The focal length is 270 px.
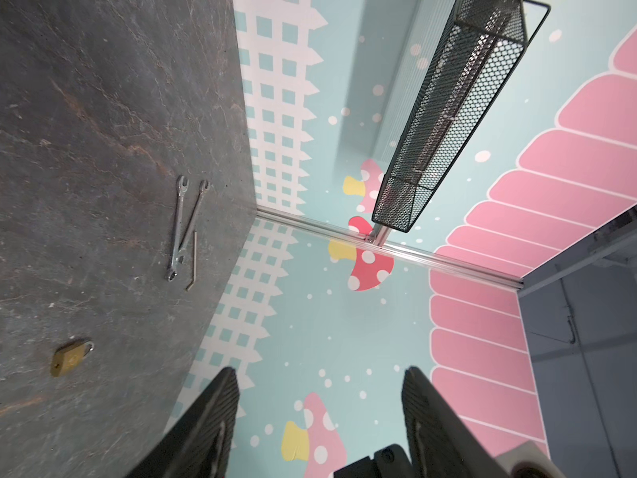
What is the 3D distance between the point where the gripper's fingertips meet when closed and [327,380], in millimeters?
702

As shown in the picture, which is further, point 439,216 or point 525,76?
point 439,216

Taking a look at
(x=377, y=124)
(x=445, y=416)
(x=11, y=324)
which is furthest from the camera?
(x=377, y=124)

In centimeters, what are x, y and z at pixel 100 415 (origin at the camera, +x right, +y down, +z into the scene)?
(-30.1, 22.7, 37.5)

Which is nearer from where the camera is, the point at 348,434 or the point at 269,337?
the point at 348,434

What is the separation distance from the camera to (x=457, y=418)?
7.0cm

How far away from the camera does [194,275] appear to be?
54.2 cm

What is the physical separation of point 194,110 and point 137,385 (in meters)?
0.43

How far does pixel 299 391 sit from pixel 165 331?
382 millimetres

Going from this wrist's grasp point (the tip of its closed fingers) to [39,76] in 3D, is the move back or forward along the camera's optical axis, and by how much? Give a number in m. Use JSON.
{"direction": "forward", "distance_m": 0.105}

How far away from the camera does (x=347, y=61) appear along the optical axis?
0.51 m

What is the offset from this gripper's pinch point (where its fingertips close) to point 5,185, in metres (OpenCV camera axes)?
(-0.235, -0.086, 0.104)

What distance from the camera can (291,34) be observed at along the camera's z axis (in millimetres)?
493

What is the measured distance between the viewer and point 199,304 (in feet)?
2.02

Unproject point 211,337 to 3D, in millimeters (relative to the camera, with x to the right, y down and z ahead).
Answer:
(-296, 255, 746)

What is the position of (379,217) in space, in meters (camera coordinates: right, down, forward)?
(0.135, -0.045, 0.594)

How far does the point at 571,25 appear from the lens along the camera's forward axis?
1.329ft

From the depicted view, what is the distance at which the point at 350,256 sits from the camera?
924 mm

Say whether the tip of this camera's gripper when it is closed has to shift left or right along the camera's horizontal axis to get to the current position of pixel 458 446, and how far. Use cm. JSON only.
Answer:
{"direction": "right", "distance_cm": 3.3}

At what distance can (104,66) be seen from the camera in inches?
9.79

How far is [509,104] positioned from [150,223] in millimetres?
663

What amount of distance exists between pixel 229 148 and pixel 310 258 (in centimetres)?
45.0

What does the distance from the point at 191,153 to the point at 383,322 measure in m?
0.68

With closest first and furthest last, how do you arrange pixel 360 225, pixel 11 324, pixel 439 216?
pixel 11 324 → pixel 439 216 → pixel 360 225

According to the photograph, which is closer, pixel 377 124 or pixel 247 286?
pixel 377 124

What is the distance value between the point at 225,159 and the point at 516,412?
963 millimetres

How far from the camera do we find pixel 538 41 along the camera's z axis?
429 mm
